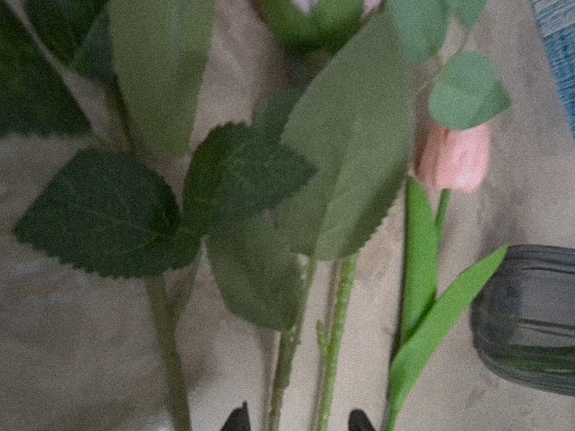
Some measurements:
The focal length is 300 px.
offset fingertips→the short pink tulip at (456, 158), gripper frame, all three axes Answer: right: 3.1 inches, up: 2.4 inches, forward: 3.8 inches
